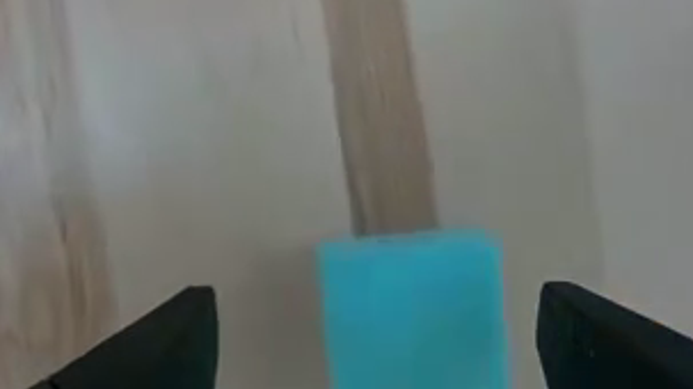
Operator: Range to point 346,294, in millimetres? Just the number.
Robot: 119
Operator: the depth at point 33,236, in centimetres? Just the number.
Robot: 12.8
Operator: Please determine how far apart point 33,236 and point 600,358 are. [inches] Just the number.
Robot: 3.7
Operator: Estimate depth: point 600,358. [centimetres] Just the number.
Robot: 8.9
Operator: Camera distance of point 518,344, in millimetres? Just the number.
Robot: 135
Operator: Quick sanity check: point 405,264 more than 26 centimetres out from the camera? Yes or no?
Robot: no
